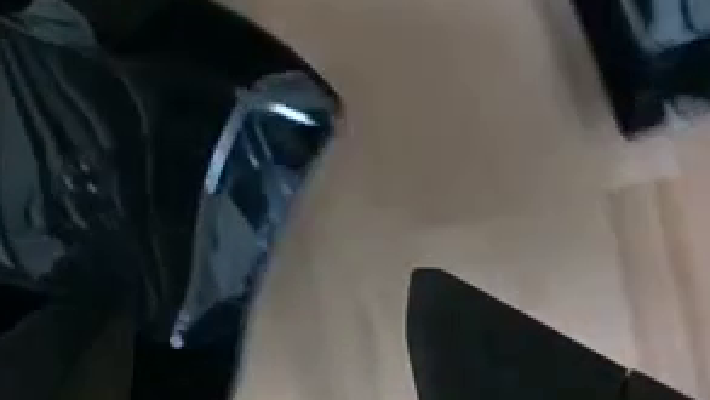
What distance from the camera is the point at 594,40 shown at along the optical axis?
0.129 m

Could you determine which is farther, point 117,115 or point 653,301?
point 653,301

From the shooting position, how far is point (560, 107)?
0.142m

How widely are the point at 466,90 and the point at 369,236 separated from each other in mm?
32

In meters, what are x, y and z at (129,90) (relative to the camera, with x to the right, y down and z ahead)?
(-0.036, -0.017, 0.120)

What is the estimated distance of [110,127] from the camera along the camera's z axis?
0.122 meters

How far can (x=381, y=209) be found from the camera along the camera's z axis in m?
0.148

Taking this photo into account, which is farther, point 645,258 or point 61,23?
point 645,258

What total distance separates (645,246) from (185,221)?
0.080 metres

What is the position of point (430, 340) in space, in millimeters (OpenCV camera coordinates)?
(9, 17, 100)

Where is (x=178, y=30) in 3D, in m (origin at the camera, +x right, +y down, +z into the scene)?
(-0.027, -0.026, 0.117)

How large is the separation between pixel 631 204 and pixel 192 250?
76 millimetres

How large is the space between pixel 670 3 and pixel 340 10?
5.1 centimetres

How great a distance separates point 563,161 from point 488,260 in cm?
2.2

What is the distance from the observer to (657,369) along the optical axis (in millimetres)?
152

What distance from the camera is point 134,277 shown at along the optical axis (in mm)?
126

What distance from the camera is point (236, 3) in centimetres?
14.1

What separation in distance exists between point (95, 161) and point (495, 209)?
0.071 m

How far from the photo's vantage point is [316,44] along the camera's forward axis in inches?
5.57

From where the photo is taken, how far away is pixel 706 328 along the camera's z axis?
0.490 ft

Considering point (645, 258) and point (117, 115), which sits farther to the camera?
point (645, 258)
